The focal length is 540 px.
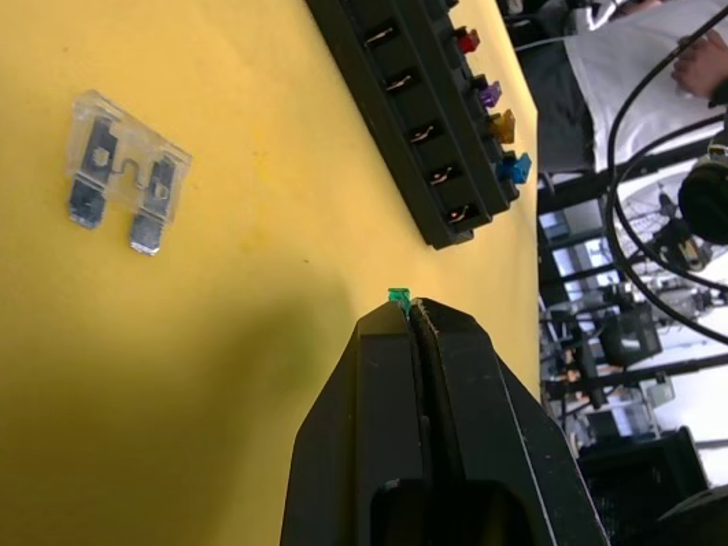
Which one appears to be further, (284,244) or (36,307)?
(284,244)

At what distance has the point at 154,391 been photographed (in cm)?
7.7

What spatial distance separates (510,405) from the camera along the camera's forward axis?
0.07 m

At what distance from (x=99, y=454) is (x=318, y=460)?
0.03 meters

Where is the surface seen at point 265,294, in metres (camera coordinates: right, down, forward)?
(-0.019, 0.004, 0.105)

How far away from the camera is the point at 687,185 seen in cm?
45.6

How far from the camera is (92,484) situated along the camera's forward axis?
0.07 meters

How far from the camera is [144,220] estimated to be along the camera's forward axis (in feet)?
0.27

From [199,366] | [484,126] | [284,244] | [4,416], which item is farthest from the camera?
[484,126]

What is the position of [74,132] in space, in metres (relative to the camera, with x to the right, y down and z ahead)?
(-0.042, -0.020, 0.077)

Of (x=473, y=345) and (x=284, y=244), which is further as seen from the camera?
(x=284, y=244)

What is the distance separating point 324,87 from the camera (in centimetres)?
15.6

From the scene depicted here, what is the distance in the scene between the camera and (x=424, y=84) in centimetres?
16.3

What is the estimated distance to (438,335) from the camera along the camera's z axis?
0.08 metres

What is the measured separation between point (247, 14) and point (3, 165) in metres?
0.08

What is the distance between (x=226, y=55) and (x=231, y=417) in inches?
3.05

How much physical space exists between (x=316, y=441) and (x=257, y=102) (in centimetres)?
8.5

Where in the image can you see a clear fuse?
(125, 174)
